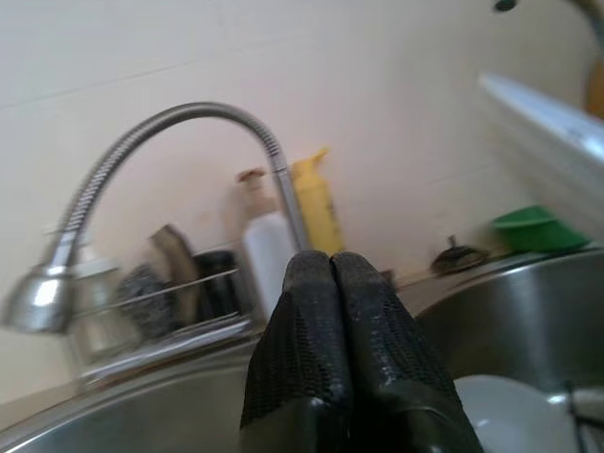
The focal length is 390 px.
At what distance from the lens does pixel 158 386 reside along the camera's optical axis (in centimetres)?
40.2

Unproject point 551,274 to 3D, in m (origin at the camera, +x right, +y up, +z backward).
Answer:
(0.276, -0.053, -0.430)

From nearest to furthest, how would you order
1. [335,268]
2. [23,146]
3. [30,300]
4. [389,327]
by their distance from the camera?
1. [389,327]
2. [335,268]
3. [30,300]
4. [23,146]

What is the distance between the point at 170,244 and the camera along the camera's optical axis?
1.385 feet

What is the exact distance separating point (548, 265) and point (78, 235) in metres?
0.461

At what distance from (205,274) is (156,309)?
66 millimetres

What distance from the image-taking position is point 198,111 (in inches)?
13.98

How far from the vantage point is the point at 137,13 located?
493 mm

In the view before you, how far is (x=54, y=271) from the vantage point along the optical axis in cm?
25.0

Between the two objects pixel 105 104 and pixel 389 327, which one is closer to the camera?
pixel 389 327

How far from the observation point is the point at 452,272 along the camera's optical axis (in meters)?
0.491

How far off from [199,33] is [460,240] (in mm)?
447

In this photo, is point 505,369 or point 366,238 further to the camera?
point 366,238

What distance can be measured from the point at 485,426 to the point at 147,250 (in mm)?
412

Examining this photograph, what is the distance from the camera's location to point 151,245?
1.483 ft

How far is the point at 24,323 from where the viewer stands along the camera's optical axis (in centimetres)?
23.4

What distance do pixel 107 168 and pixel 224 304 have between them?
211 millimetres

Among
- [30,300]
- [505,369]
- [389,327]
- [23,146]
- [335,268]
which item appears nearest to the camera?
[389,327]

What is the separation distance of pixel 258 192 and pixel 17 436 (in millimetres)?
335

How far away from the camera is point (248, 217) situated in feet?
1.543

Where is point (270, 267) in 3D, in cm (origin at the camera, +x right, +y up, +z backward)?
(-3.6, -4.7, -44.9)

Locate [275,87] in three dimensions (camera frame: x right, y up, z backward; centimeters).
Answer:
(-3.5, 18.2, -51.3)

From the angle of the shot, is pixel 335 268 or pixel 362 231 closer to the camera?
pixel 335 268
